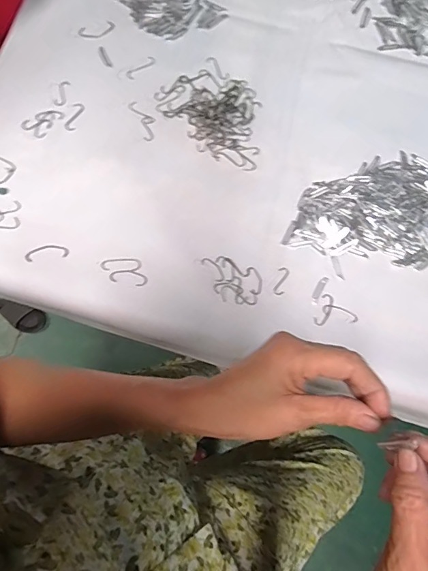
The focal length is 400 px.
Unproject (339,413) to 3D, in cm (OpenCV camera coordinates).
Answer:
(8.0, 8.2, 25.5)

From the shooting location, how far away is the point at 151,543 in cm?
36.0

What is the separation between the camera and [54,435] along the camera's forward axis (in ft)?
1.028

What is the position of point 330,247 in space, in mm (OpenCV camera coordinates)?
(134, -43, 460)

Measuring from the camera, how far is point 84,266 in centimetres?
45.5

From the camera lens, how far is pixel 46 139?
1.616 feet

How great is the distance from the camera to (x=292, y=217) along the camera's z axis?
0.469 meters

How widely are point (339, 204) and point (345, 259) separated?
6.5 centimetres

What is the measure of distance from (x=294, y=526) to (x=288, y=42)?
0.638 meters

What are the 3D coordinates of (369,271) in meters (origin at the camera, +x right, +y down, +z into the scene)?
(0.176, -0.016, 0.454)

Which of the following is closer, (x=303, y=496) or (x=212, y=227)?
(x=212, y=227)

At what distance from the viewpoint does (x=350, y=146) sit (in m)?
0.491

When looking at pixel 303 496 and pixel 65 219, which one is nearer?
pixel 65 219

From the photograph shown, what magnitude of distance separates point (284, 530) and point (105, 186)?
489 millimetres

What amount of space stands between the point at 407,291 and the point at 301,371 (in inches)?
10.27

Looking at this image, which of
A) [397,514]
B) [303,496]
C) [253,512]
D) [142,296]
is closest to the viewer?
[397,514]

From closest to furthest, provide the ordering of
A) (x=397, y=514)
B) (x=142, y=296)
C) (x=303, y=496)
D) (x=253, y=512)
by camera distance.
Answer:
(x=397, y=514), (x=142, y=296), (x=253, y=512), (x=303, y=496)

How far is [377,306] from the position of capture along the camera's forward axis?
1.460 feet

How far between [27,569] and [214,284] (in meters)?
0.297

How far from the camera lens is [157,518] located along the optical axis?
0.382 meters

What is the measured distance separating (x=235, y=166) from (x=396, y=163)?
19.6 centimetres

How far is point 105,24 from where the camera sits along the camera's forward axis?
0.528 meters
